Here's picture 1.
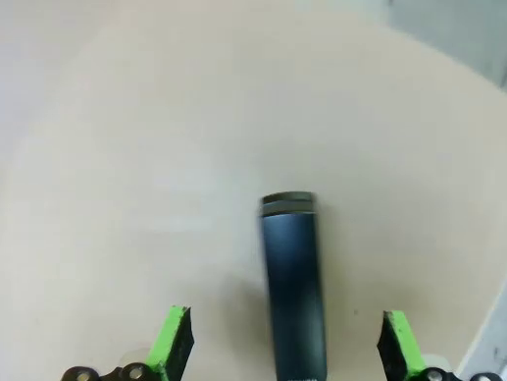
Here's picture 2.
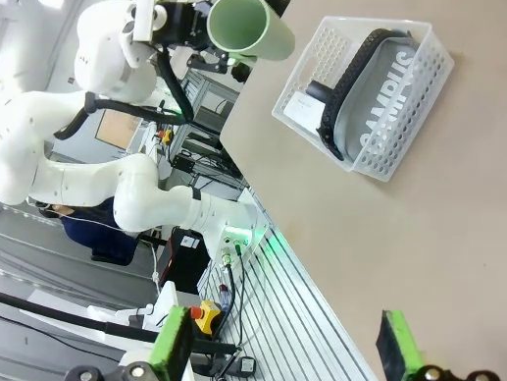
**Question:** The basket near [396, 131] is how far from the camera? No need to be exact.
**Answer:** Approximately 42 cm.

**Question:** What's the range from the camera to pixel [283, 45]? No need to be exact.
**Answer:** Approximately 51 cm.

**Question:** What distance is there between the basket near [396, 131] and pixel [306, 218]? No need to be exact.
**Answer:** Approximately 23 cm.

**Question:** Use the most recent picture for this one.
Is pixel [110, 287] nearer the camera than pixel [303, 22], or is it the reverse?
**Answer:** Pixel [303, 22].

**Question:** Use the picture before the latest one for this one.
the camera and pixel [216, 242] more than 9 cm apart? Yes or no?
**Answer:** Yes.

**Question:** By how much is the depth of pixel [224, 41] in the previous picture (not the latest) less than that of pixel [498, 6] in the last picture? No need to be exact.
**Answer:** 12 cm.

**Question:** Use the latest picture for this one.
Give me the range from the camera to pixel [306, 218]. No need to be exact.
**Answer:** Approximately 59 cm.

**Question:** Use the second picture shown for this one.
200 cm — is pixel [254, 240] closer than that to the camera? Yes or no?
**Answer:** Yes.

